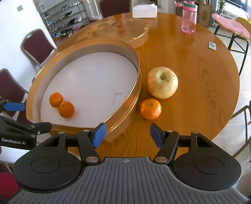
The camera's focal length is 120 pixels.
Range to the tabletop at pixel x=196, y=66? Answer in a sentence.
=> The camera is 339 mm from the tabletop at pixel x=196, y=66.
Can you measure the apple at pixel x=162, y=82 to the pink bottle at pixel x=189, y=18? Tell me briefly.
=> Roughly 435 mm.
Edge to edge, how wide is the apple at pixel x=162, y=82? Answer in a sentence.
=> I'd put it at 74 mm.
